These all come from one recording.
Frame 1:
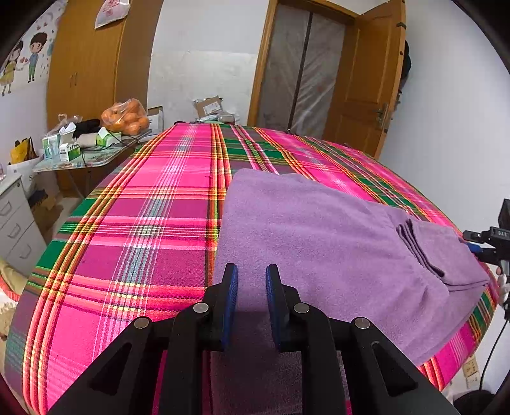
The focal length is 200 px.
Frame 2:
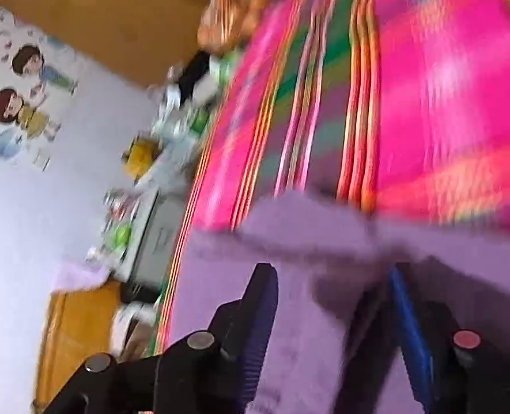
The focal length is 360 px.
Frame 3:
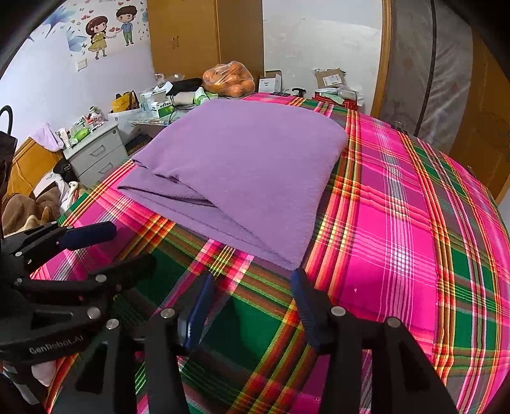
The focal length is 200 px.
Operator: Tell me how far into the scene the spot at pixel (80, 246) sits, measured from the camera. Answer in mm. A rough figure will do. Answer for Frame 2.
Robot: Around 1631 millimetres
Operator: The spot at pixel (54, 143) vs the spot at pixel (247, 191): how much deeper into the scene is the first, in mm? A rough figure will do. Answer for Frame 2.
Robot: Around 1337 millimetres
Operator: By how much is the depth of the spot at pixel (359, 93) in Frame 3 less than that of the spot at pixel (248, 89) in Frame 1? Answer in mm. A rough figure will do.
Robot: 422 millimetres
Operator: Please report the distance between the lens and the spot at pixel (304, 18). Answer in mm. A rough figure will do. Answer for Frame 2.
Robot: Around 402 millimetres
